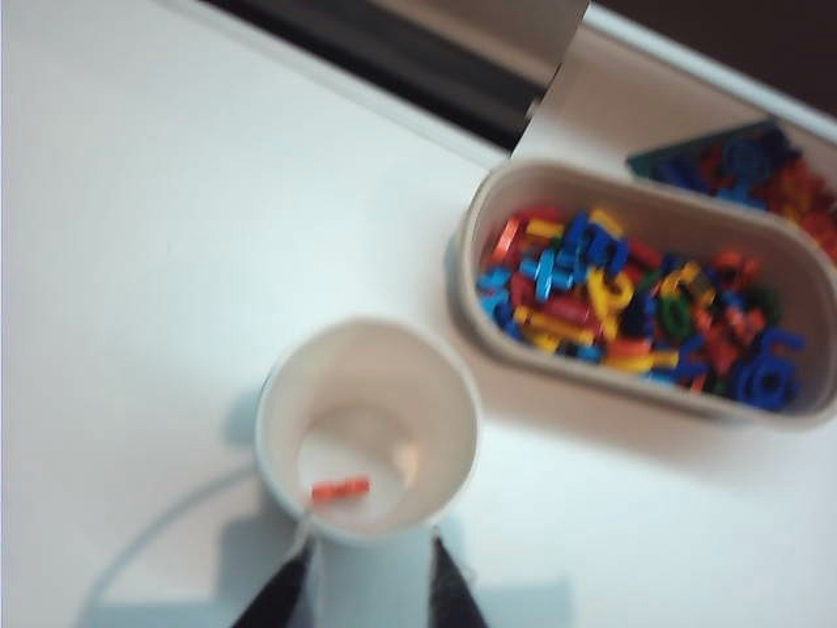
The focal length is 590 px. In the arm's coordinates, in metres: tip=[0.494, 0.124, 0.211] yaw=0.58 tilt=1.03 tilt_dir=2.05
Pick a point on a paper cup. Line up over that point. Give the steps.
Paper cup: pixel (368, 424)
Going straight down, the gripper lands at: (333, 587)
Error right in the image ≈ 0.008 m
Error up in the image ≈ 0.067 m
Image right, in the arm's axes = (cos(yaw), sin(yaw)) = (cos(0.58), sin(0.58)) = (0.836, 0.548)
Image up, in the arm's axes = (-sin(yaw), cos(yaw)) = (-0.548, 0.836)
Move = error right · image right + error up · image up = 0.008 · (0.836, 0.548) + 0.067 · (-0.548, 0.836) = (-0.030, 0.060) m
Target = tip + move = (0.494, 0.124) + (-0.030, 0.060) = (0.464, 0.184) m
Length of the move = √((-0.030)² + 0.060²) = 0.067 m
Lined up to begin with (within 0.02 m)? 0.067 ≥ 0.02, so no
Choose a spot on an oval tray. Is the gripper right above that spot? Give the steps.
Oval tray: pixel (488, 208)
Going straight down, the gripper lands at: (333, 587)
Error right in the image ≈ 0.059 m
Error up in the image ≈ 0.172 m
Image right, in the arm's axes = (cos(yaw), sin(yaw)) = (cos(0.58), sin(0.58)) = (0.836, 0.548)
Image up, in the arm's axes = (-sin(yaw), cos(yaw)) = (-0.548, 0.836)
Move = error right · image right + error up · image up = 0.059 · (0.836, 0.548) + 0.172 · (-0.548, 0.836) = (-0.045, 0.176) m
Target = tip + move = (0.494, 0.124) + (-0.045, 0.176) = (0.449, 0.300) m
Length of the move = √((-0.045)² + 0.176²) = 0.182 m
Lined up (within 0.02 m)? 0.182 ≥ 0.02, so no
